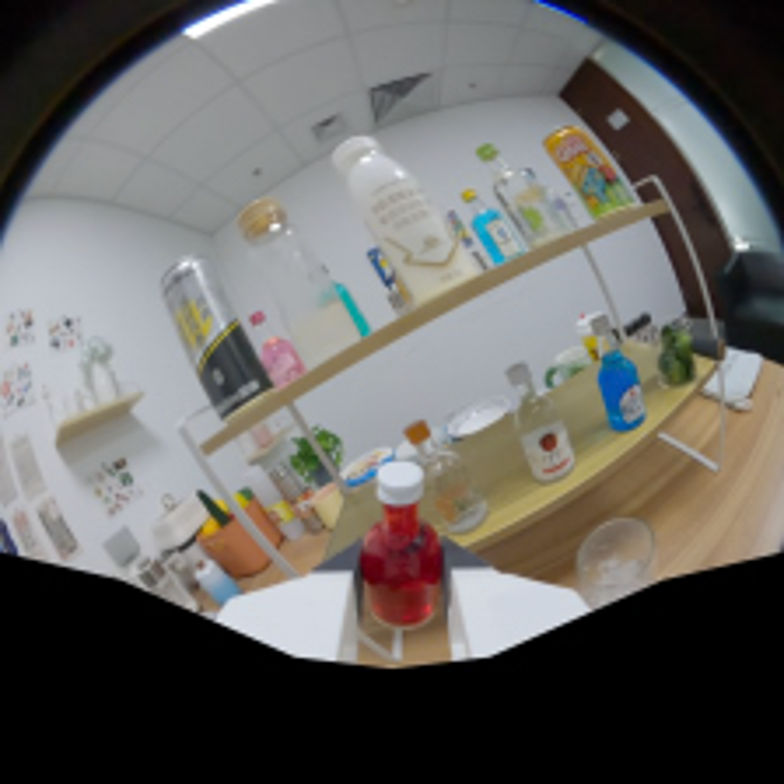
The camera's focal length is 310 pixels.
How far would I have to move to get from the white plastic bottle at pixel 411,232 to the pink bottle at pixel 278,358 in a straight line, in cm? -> around 20.7 centimetres
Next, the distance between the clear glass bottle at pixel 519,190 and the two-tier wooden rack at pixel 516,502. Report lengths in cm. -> around 24.2 centimetres
